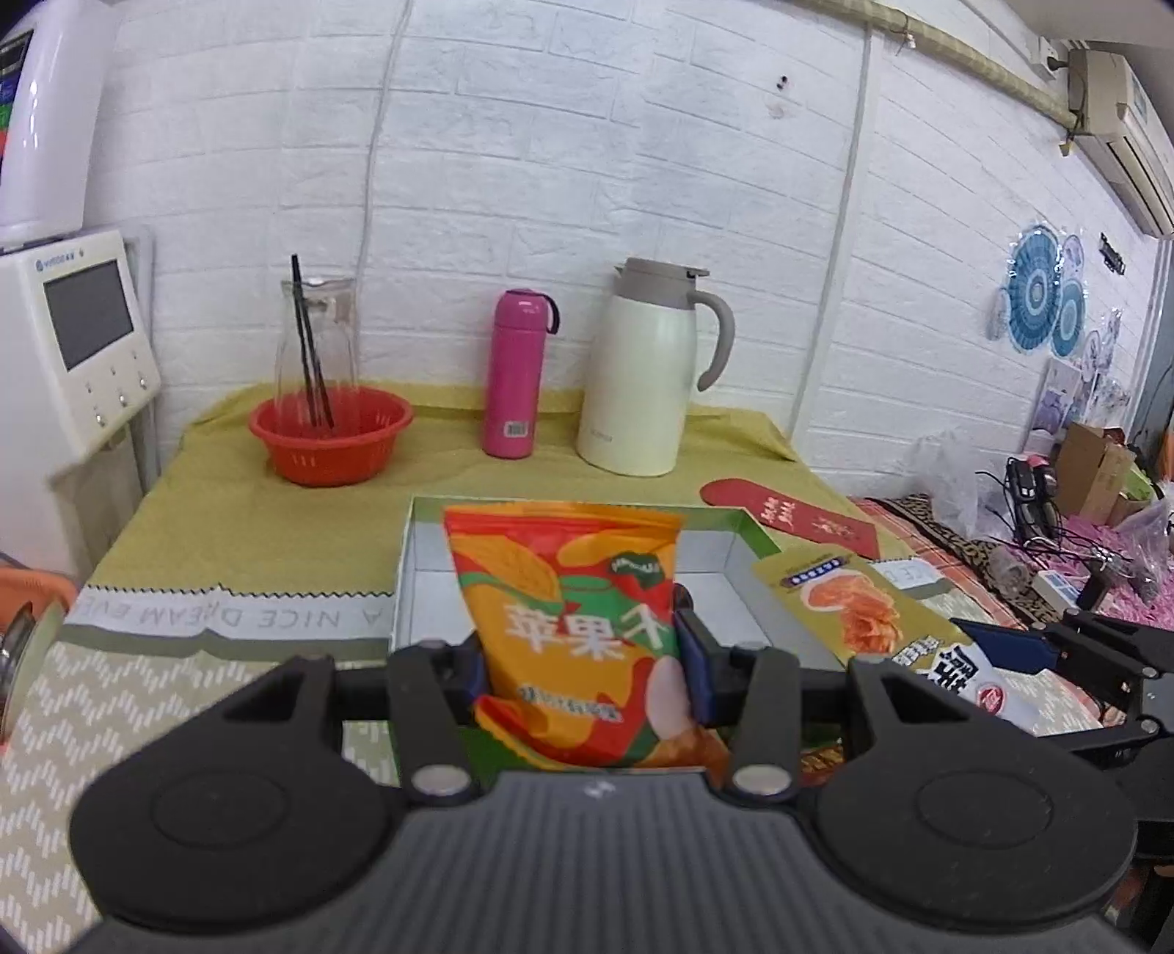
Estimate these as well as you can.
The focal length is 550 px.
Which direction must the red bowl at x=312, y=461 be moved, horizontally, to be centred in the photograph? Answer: right
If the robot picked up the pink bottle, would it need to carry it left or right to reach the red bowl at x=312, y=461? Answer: left
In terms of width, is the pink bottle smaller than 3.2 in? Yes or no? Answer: yes
